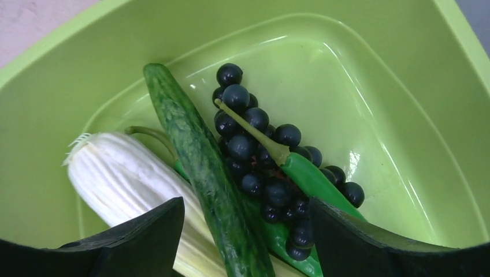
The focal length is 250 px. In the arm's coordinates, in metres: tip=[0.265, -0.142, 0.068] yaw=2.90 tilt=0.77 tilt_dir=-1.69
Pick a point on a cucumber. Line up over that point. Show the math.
Cucumber: pixel (240, 244)
Going straight down, the gripper lands at: (249, 195)
Offset right in the picture: about -0.004 m
Offset up in the picture: about -0.026 m
Picture right, in the arm's axes = (cos(yaw), sin(yaw)) = (cos(2.90), sin(2.90)) = (-0.971, 0.239)
Picture up, in the arm's axes = (-sin(yaw), cos(yaw)) = (-0.239, -0.971)
Move = offset right * picture right + offset up * picture up = -0.004 * (-0.971, 0.239) + (-0.026) * (-0.239, -0.971) = (0.010, 0.024) m
Target = tip + move = (0.265, -0.142) + (0.010, 0.024) = (0.275, -0.118) m
Length of the move = sqrt(0.010^2 + 0.024^2) = 0.026 m
Already lined up (within 0.02 m)? 0.026 >= 0.02, so no
